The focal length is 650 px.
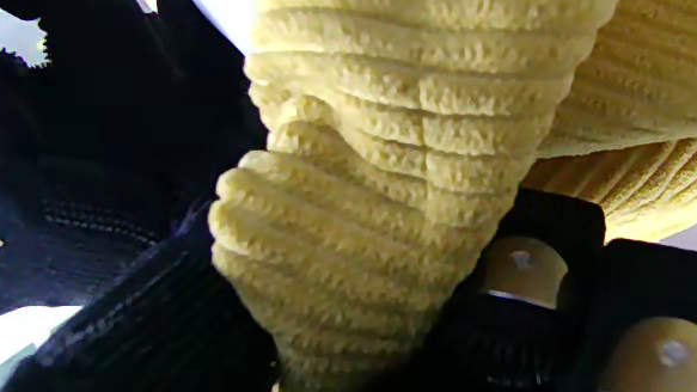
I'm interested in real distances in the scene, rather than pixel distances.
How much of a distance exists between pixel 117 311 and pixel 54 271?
3.3 centimetres

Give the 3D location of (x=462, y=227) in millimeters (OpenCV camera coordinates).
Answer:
(17, 5, 94)

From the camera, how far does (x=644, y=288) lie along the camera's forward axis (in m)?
0.092

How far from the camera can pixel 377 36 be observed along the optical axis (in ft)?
0.290

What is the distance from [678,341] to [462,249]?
0.032 m

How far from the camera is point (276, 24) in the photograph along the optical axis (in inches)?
3.65

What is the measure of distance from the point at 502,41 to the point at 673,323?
0.046m

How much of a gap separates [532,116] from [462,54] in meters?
0.013

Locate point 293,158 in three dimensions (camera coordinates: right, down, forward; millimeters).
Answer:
(-7, -5, 95)

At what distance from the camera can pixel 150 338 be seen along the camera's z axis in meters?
0.093

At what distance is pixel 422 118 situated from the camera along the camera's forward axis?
0.296 ft

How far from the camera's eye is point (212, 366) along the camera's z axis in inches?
3.69

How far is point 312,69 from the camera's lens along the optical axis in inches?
3.66

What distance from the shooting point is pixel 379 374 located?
0.099 meters

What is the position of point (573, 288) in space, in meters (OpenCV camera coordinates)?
(0.035, 0.014, 0.097)

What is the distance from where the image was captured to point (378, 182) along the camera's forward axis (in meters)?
0.094
